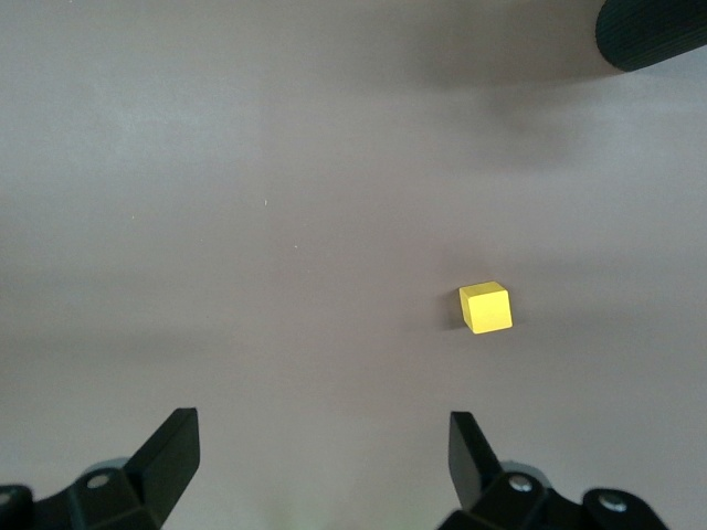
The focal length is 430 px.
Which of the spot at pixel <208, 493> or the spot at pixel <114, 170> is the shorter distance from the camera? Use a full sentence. For the spot at pixel <208, 493> versus the spot at pixel <114, 170>, closer to the camera is the spot at pixel <114, 170>.
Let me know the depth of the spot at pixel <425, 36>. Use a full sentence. The camera is separated from the spot at pixel <425, 36> by 0.502 m.
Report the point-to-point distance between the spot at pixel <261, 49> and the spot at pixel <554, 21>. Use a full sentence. The distance of the spot at pixel <261, 49> from the spot at pixel <554, 21> is about 0.347 m.
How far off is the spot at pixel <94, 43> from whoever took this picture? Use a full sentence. The distance from the camera to the spot at pixel <94, 43> is 0.506 m.
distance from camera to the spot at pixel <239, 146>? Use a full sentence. The camera is separated from the spot at pixel <239, 146> by 0.531 m.
